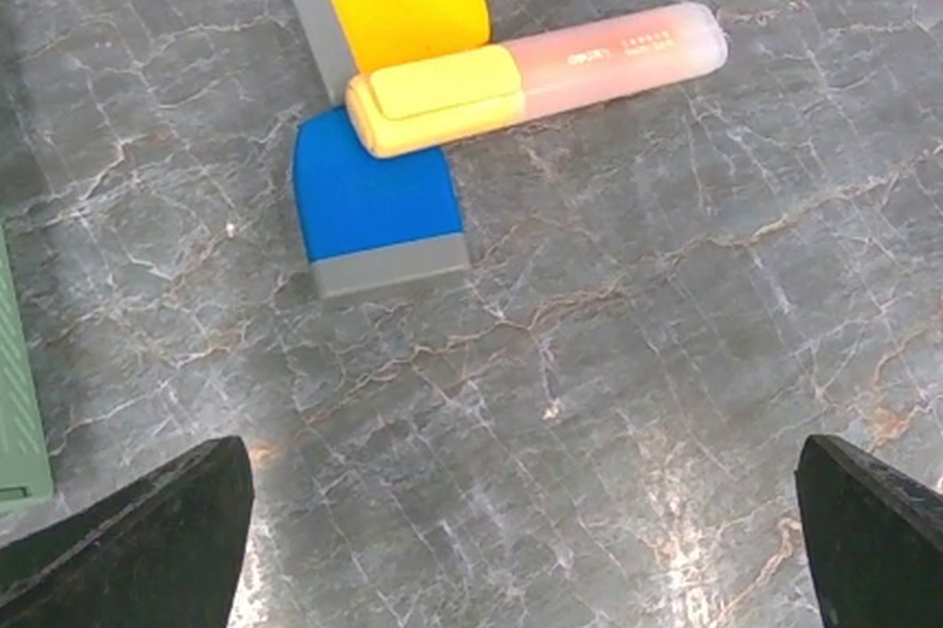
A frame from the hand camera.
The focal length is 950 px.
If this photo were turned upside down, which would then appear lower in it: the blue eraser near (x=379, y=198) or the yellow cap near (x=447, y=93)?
The yellow cap
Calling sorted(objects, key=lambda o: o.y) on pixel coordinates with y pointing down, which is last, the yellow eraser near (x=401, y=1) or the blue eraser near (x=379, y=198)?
The blue eraser
